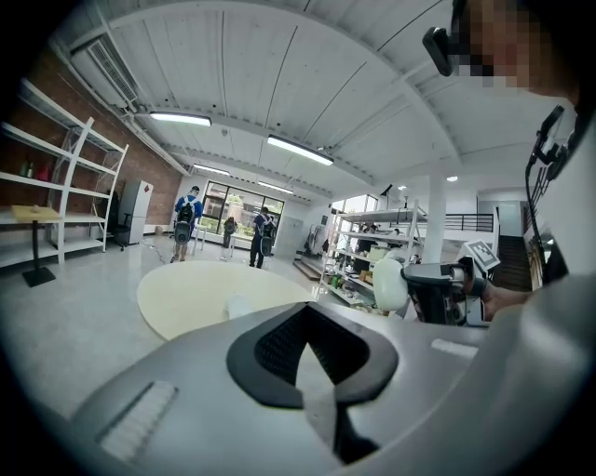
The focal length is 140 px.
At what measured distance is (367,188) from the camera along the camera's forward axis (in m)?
3.548

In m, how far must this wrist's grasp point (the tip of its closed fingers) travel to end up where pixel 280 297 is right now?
0.748

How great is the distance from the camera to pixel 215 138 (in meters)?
2.664

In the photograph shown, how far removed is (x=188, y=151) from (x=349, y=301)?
582.5cm

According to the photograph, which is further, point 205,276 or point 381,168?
point 381,168

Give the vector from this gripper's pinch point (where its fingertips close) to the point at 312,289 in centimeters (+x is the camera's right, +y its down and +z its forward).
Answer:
(23.7, 121.3, 309.6)

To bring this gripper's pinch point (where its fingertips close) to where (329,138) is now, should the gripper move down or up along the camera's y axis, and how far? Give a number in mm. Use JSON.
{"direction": "up", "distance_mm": 1819}

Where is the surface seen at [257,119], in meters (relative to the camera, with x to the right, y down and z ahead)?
(-0.783, -2.060, 1.984)

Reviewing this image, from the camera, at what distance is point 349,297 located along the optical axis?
253.3 cm

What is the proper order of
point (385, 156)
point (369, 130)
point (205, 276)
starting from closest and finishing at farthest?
point (205, 276) < point (369, 130) < point (385, 156)

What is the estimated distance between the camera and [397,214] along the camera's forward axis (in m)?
2.051

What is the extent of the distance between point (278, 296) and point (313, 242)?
180.10 inches

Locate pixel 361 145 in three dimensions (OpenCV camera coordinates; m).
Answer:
(1.067, -1.635, 2.152)

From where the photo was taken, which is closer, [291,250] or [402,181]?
[402,181]

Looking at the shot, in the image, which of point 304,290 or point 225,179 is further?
point 225,179

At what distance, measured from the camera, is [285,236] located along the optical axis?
520.8 cm

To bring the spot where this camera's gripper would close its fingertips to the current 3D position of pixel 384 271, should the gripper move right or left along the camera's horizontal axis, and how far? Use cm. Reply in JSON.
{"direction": "right", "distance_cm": 12.9}

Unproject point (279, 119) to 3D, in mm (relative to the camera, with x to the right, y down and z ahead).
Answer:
(-371, -1955, 1929)

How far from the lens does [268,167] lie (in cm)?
394.4

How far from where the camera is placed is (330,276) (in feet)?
10.624

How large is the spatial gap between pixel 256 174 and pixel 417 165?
13.620 feet

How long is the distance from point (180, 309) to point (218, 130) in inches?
137.22

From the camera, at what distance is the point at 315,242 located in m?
5.355

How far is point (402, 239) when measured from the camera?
176.4 cm

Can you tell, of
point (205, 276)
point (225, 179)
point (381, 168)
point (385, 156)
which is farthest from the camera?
point (225, 179)

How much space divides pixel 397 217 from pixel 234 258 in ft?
14.015

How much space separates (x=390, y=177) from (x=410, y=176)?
0.524 meters
